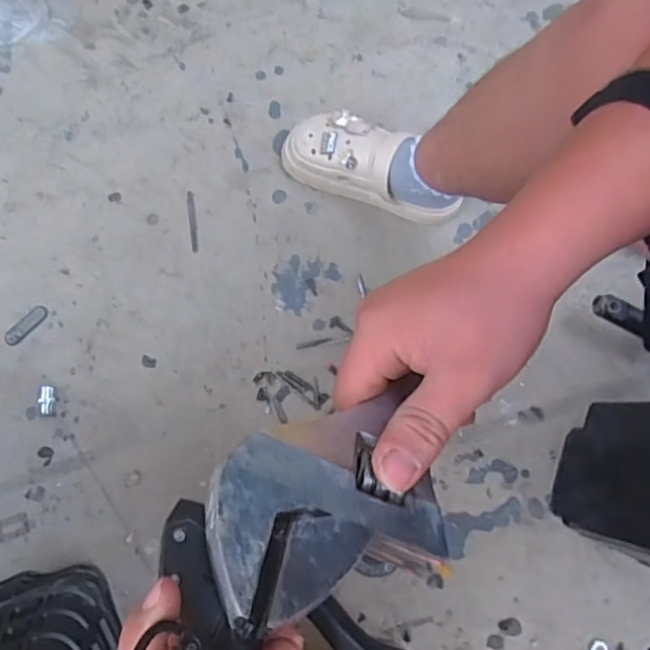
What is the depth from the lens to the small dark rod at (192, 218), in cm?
86.9
